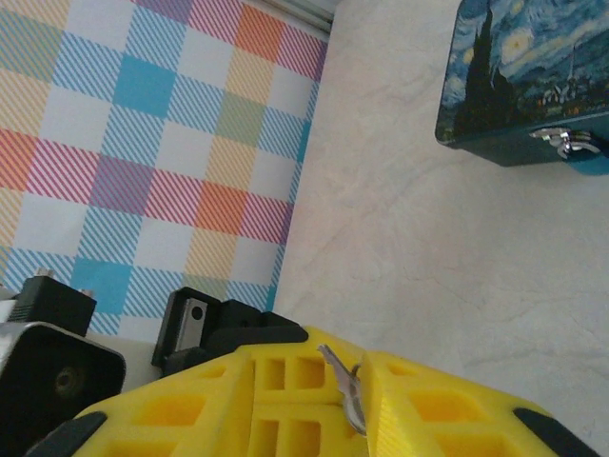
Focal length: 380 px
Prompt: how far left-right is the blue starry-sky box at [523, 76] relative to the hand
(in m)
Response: 0.141 to the right

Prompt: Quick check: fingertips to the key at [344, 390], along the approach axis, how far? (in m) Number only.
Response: 0.008

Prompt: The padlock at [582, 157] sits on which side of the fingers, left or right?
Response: right

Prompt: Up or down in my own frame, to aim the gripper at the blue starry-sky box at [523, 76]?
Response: up

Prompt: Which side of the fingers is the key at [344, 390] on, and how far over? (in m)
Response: 0.011 to the right

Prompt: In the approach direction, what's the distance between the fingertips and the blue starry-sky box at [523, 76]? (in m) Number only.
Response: 0.189

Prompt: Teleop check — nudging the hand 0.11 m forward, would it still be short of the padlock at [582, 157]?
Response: yes

